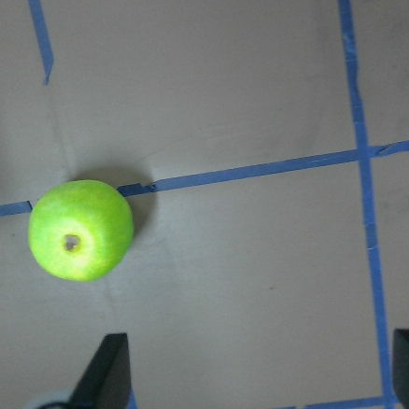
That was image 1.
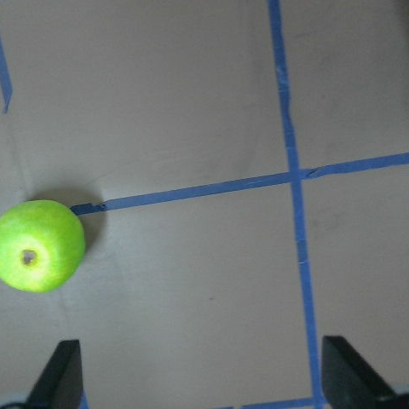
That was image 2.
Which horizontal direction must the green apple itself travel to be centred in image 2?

right

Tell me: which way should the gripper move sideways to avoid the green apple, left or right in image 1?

right

